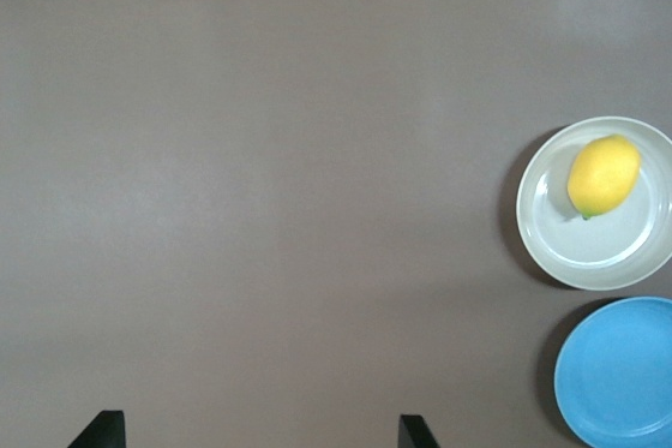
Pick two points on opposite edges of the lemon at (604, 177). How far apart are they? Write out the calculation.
True span ~ 6.8 cm
Edge pixels: (579, 152), (625, 198)
Span in pixels = sqrt((625 - 579)**2 + (198 - 152)**2) = 65 px
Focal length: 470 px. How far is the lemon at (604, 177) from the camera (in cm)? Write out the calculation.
Distance = focal length * true span / span in pixels = 470 * 6.8 / 65 = 49.2 cm
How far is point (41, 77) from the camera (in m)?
0.568
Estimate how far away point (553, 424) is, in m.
0.581
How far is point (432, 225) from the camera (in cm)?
56.4
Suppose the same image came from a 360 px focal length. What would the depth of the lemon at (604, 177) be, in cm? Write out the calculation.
Distance = focal length * true span / span in pixels = 360 * 6.8 / 65 = 37.7 cm
